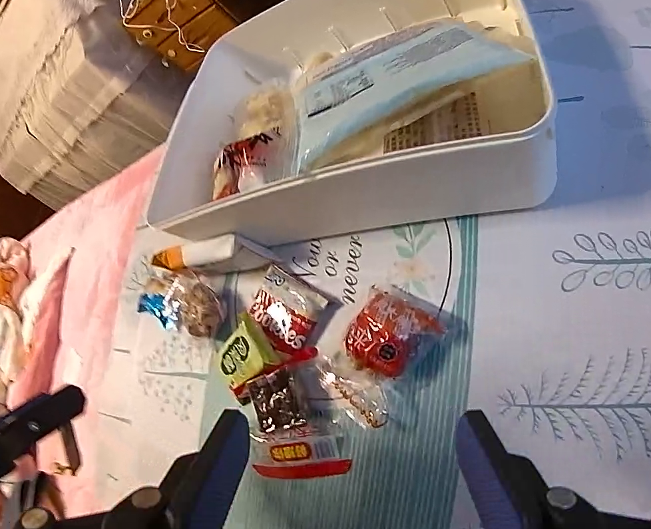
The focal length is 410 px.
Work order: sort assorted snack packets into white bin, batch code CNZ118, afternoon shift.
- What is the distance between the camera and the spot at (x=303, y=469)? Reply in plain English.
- That's 0.255 m.
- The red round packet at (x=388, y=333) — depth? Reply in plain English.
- The camera is 0.227 m from the red round packet at (x=388, y=333).
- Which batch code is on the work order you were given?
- CNZ118
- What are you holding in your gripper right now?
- Nothing, it's empty
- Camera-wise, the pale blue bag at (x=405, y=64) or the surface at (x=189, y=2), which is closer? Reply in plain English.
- The pale blue bag at (x=405, y=64), I think.
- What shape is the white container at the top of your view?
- It is a rectangular open box with rounded corners.
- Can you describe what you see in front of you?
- Several small wrapped snacks lie on a patterned tablecloth in front of a white open bin with more packages inside, with open gripper jaws at the bottom of the view.
